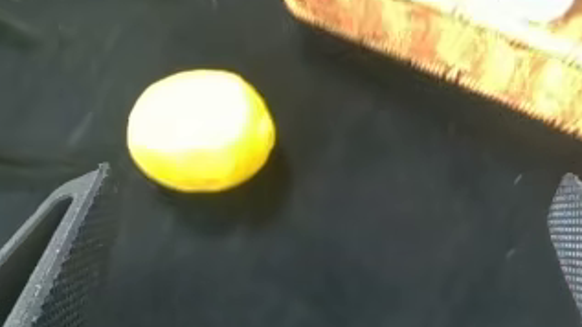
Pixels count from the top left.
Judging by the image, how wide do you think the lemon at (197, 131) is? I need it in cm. 8.0 cm.
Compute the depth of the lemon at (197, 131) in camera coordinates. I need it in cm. 31.1 cm.
